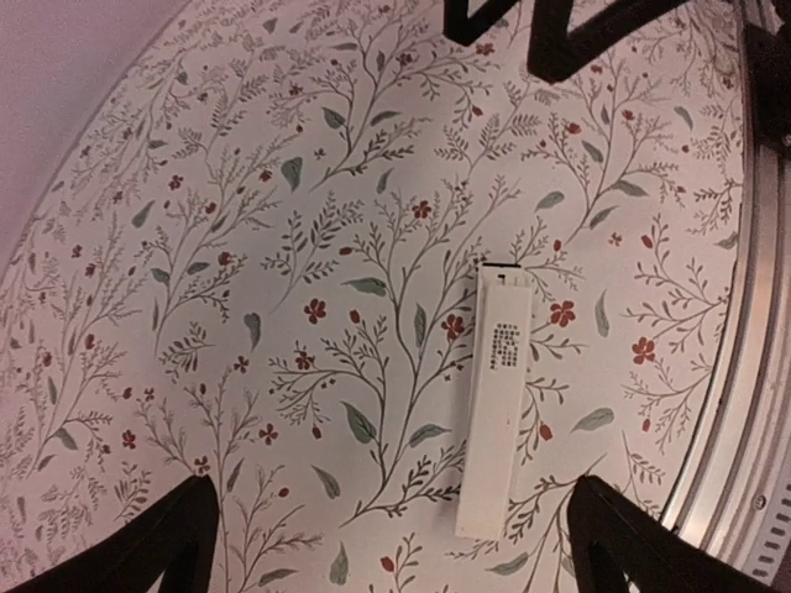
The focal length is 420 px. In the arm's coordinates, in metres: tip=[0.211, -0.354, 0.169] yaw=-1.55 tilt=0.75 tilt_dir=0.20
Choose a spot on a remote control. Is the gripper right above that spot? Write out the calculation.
Remote control: at (497, 395)
Going straight down, the gripper lands at: (436, 451)
Gap right in the image: about 0.036 m
Gap up in the image: about 0.033 m
Image right, in the arm's axes = (cos(yaw), sin(yaw)) = (cos(-1.55), sin(-1.55)) = (0.021, -1.000)
Image up, in the arm's axes = (-sin(yaw), cos(yaw)) = (1.000, 0.021)
Move = gap right * image right + gap up * image up = 0.036 * (0.021, -1.000) + 0.033 * (1.000, 0.021) = (0.034, -0.035) m
Goal = tip + move = (0.211, -0.354) + (0.034, -0.035) = (0.245, -0.389) m
Distance to move = sqrt(0.034^2 + (-0.035)^2) = 0.049 m
Lined up (within 0.02 m)? 0.049 >= 0.02, so no
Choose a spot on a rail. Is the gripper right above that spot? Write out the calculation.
Rail: at (754, 372)
Going straight down, the gripper lands at: (436, 451)
Gap right in the image: about 0.236 m
Gap up in the image: about 0.034 m
Image right, in the arm's axes = (cos(yaw), sin(yaw)) = (cos(-1.55), sin(-1.55)) = (0.021, -1.000)
Image up, in the arm's axes = (-sin(yaw), cos(yaw)) = (1.000, 0.021)
Move = gap right * image right + gap up * image up = 0.236 * (0.021, -1.000) + 0.034 * (1.000, 0.021) = (0.039, -0.235) m
Goal = tip + move = (0.211, -0.354) + (0.039, -0.235) = (0.250, -0.589) m
Distance to move = sqrt(0.039^2 + (-0.235)^2) = 0.238 m
Lined up (within 0.02 m)? 0.238 >= 0.02, so no
